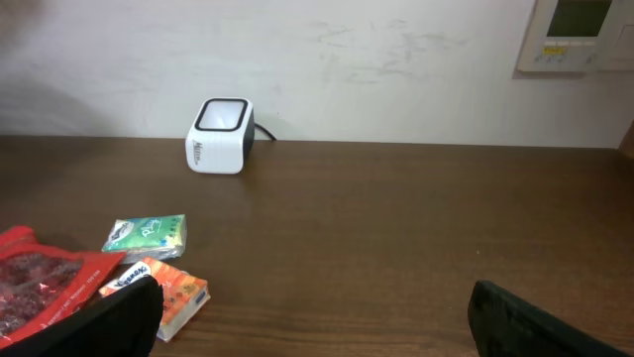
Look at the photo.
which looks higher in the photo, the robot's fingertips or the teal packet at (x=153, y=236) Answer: the teal packet at (x=153, y=236)
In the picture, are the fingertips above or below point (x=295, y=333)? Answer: above
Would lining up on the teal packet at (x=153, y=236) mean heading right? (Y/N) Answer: N
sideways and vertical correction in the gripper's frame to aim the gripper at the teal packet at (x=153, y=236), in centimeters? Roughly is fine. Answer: left 17 centimeters / down 12 centimeters
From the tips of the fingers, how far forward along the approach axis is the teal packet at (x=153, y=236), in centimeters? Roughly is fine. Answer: about 21 centimeters
